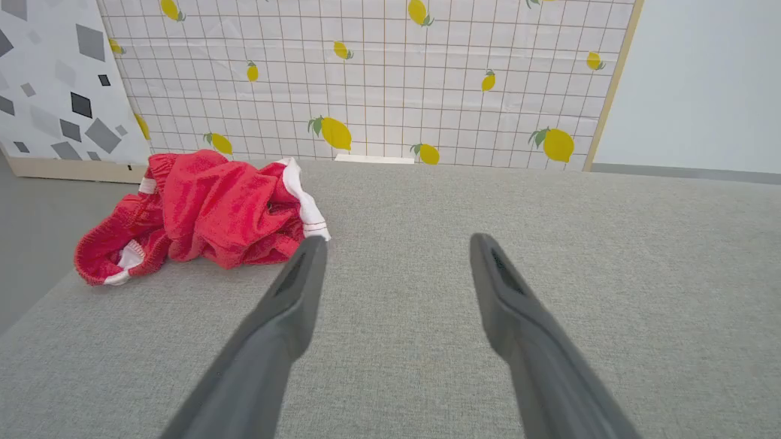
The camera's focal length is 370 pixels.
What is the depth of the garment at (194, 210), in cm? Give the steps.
True size ≈ 17.4 cm
Endpoints: (100, 224), (310, 195)
Size in pixels = √((310 - 100)² + (224 - 195)²) = 212 px
Distance = focal length · true size / size in pixels = 370 · 17.4 / 212 = 30.4 cm
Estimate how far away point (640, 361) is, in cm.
23.7
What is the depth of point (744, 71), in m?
0.923
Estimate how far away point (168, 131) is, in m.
1.049
